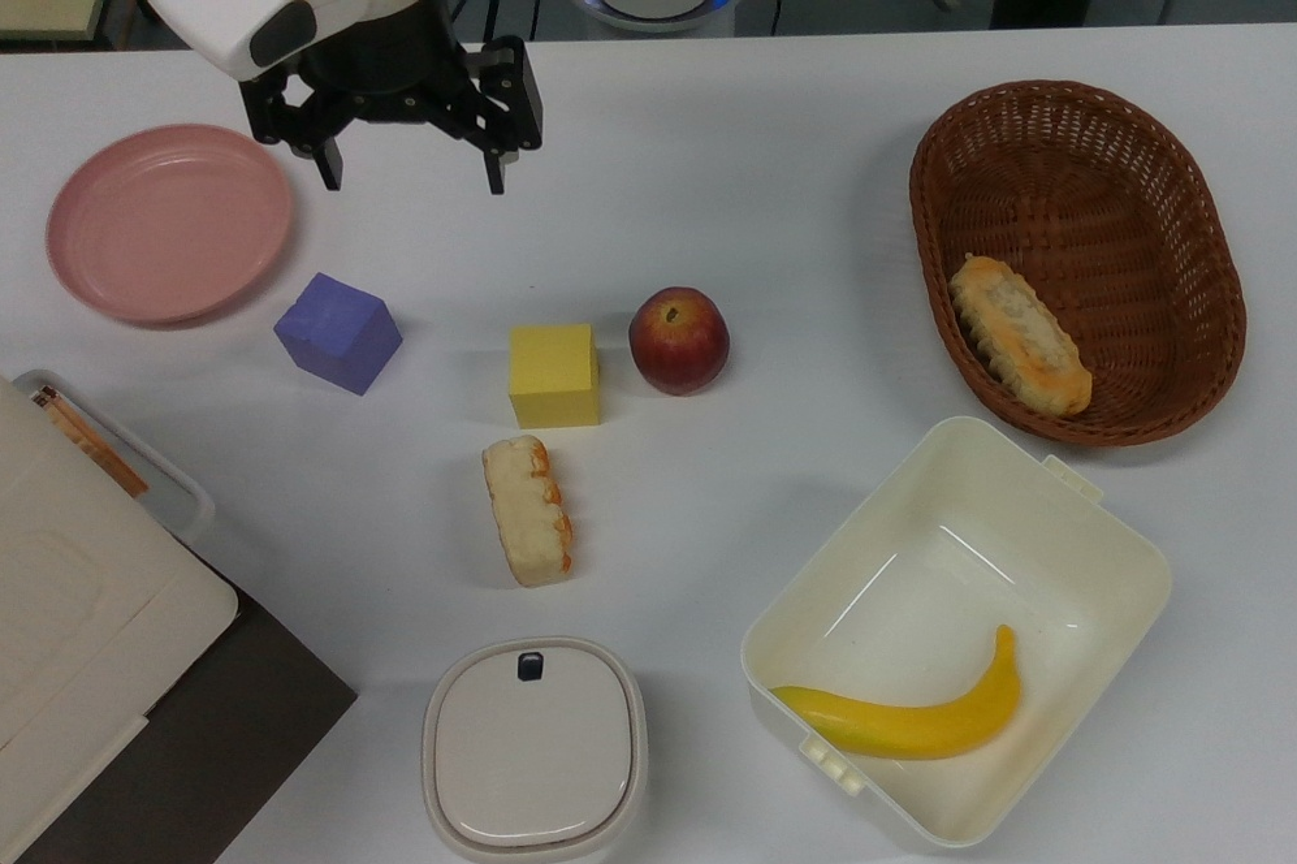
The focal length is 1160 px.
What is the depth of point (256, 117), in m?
0.607
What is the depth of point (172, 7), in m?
0.471
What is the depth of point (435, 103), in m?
0.598
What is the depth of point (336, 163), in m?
0.663
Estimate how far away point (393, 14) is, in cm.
52.2
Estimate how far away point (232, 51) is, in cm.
47.2
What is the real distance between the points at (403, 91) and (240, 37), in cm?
12.3
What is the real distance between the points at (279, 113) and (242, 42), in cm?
15.8
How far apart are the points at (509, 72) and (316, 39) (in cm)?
9.5
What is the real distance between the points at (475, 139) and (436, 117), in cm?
2.9
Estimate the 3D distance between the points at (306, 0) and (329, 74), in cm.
7.2
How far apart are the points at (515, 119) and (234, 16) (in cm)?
17.0
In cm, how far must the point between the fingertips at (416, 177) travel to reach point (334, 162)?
4.5
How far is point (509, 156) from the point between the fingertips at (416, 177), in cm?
6.2
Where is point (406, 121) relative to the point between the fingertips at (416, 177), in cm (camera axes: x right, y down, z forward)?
1.2, -1.4, -6.2
